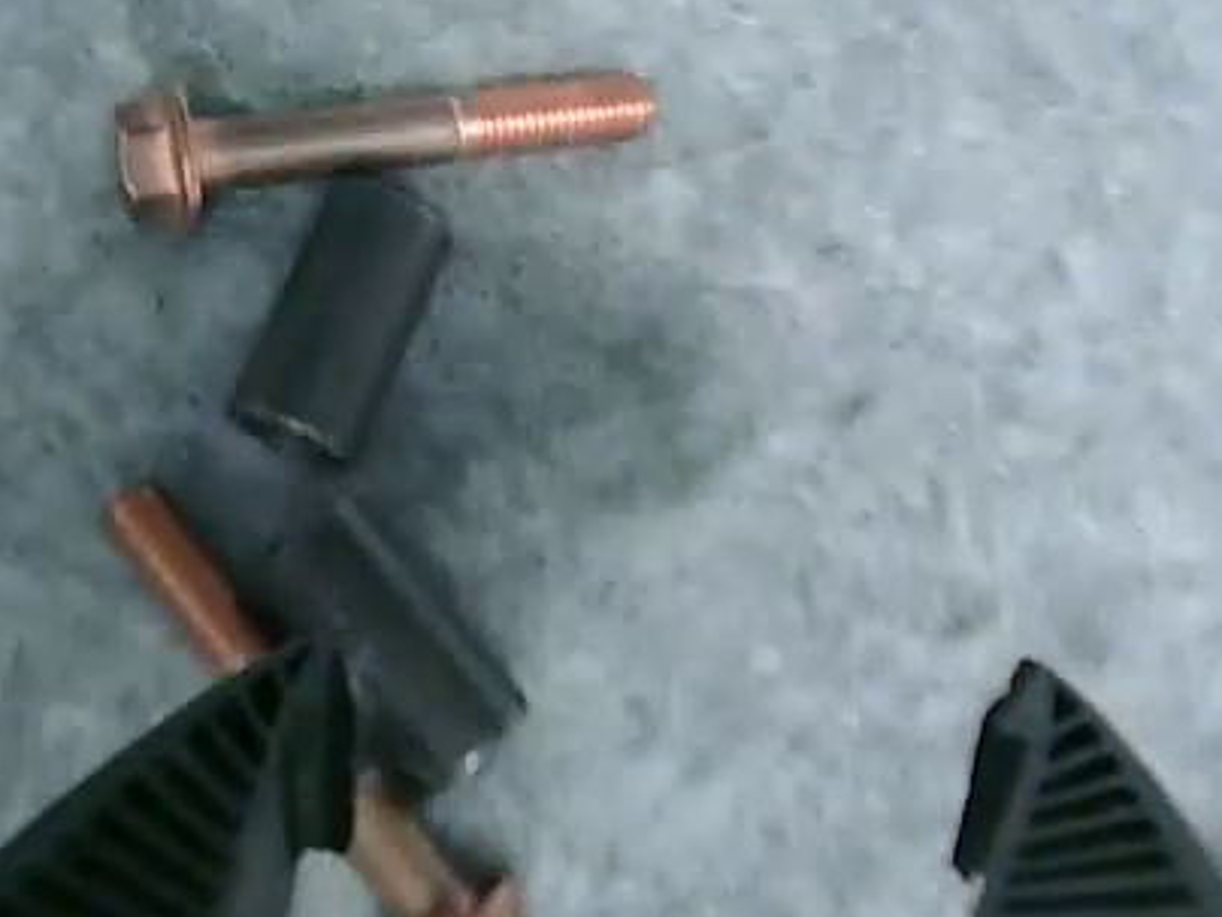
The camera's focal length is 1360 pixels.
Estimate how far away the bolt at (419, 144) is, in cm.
18.8
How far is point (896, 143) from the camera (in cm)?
20.2
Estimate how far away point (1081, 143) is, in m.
0.207
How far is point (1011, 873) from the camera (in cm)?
9.5
